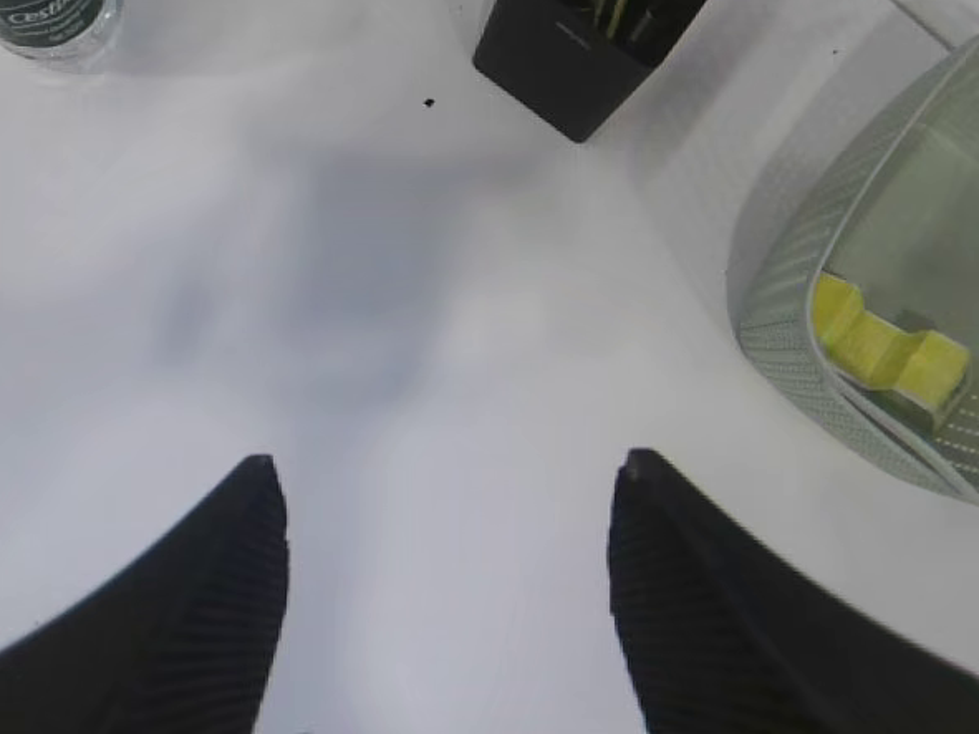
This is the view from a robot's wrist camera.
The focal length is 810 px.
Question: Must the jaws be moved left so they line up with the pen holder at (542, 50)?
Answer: No

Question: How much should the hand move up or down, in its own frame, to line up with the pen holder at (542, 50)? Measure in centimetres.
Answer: Up by 2.5 centimetres

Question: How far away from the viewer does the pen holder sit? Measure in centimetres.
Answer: 37.3 centimetres

